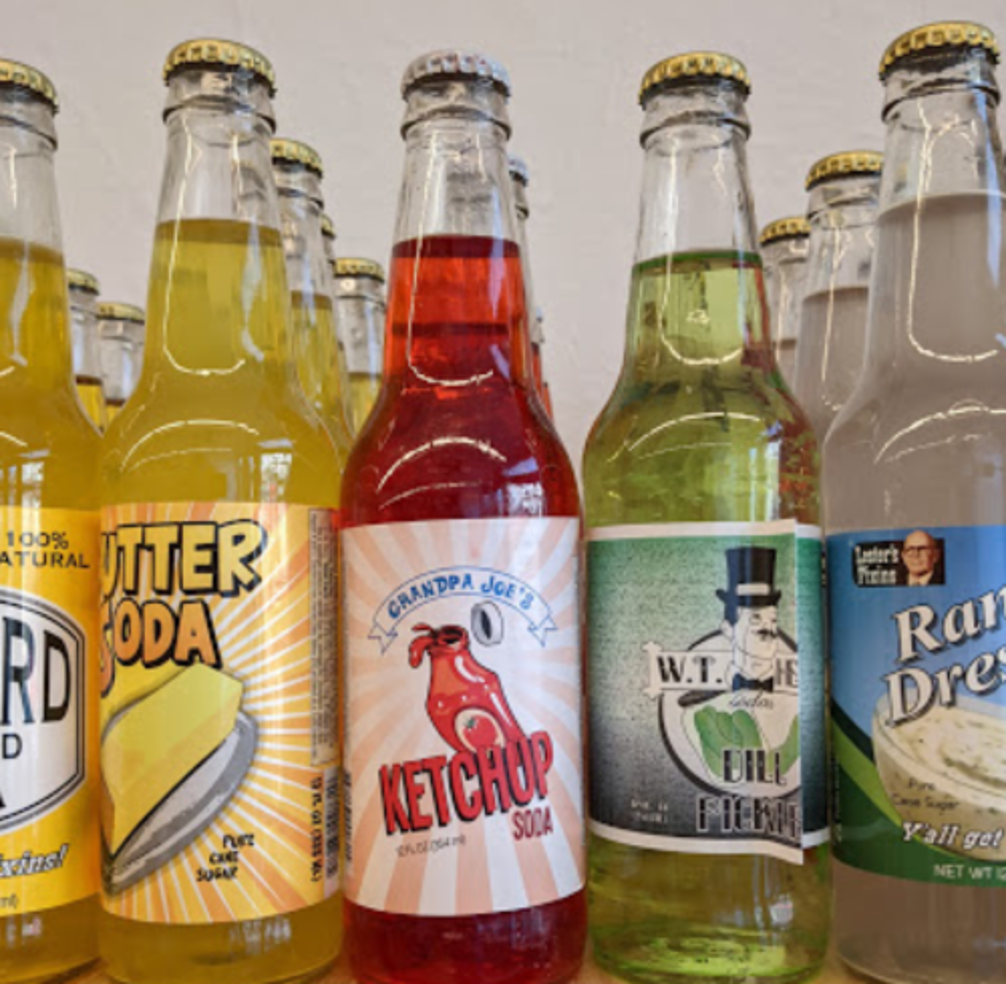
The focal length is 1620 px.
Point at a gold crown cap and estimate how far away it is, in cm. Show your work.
Pixel: (940, 41)
Edge pixels: (884, 53), (994, 35)
Size in the image = sqrt((994 - 884)**2 + (53 - 35)**2) = 111 px
Physical size ~ 3.0 cm
Distance = focal length * physical size / size in the image = 1620 * 3.0 / 111 = 43.8 cm
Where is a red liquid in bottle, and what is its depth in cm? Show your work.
Pixel: (457, 471)
Edge pixels: (451, 236), (469, 978)
Size in the image = sqrt((469 - 451)**2 + (978 - 236)**2) = 742 px
Physical size ~ 19.5 cm
Distance = focal length * physical size / size in the image = 1620 * 19.5 / 742 = 42.6 cm
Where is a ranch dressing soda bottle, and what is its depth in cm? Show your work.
Pixel: (835, 282)
Edge pixels: (819, 439), (850, 151)
Size in the image = sqrt((850 - 819)**2 + (439 - 151)**2) = 290 px
Physical size ~ 9.4 cm
Distance = focal length * physical size / size in the image = 1620 * 9.4 / 290 = 52.5 cm
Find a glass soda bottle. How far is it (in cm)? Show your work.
Pixel: (310, 288)
Edge pixels: (286, 139), (339, 461)
Size in the image = sqrt((339 - 286)**2 + (461 - 139)**2) = 326 px
Physical size ~ 10.6 cm
Distance = focal length * physical size / size in the image = 1620 * 10.6 / 326 = 52.7 cm
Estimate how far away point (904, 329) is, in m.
0.442
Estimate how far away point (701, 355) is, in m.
0.445
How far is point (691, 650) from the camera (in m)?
0.415
